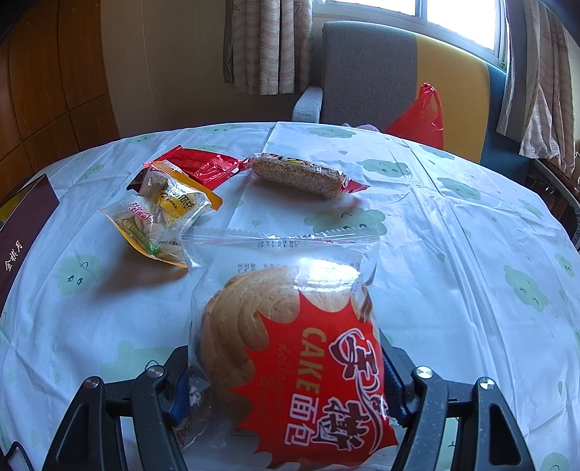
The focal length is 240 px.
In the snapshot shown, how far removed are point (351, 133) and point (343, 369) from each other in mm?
354

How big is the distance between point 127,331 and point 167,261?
0.053m

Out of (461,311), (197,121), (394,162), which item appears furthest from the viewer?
(197,121)

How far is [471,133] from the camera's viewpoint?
0.759 m

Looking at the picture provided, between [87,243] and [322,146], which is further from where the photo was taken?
[322,146]

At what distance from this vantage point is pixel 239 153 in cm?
28.1

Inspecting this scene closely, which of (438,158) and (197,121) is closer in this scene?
(438,158)

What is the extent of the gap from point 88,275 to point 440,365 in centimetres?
25.2

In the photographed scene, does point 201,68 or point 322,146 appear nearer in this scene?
point 322,146

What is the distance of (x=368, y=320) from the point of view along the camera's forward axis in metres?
0.078

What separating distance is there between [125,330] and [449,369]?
7.46 inches

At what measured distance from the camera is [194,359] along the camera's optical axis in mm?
72

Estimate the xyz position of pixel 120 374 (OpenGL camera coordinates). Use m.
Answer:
(-0.093, -0.073, -0.088)

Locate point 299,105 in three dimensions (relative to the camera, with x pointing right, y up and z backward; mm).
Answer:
(26, 346, -563)

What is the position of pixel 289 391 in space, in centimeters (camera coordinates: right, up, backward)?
(0.0, -4.5, -5.8)

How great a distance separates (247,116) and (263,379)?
1373 mm

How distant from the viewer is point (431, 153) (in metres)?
0.318

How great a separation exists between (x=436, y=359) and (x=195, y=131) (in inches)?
17.10

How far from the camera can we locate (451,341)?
107 millimetres

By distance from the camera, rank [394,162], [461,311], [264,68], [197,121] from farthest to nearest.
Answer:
[197,121] > [264,68] > [394,162] > [461,311]

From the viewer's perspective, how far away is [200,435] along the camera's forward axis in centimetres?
5.5

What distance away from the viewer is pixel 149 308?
123 mm

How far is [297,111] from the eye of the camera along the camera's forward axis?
1.750 ft
